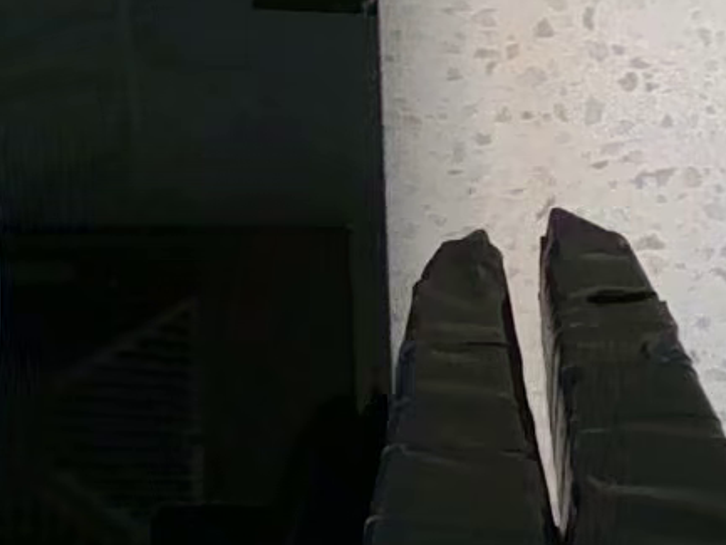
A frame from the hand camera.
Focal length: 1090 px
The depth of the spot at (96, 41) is 0.192 m.
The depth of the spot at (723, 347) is 0.196 m.
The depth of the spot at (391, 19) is 0.204 m.
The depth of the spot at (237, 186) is 0.187 m.
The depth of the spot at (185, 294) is 0.180 m.
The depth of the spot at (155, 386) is 0.176 m.
